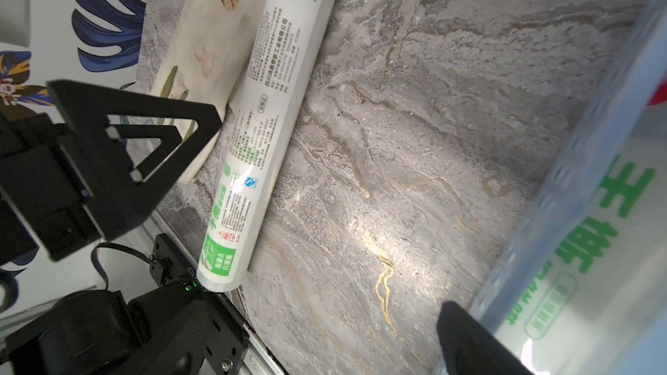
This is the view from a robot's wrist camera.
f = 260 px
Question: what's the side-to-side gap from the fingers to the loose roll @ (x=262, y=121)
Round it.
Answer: Left by 5 centimeters.

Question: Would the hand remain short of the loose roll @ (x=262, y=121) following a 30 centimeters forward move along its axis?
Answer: No.

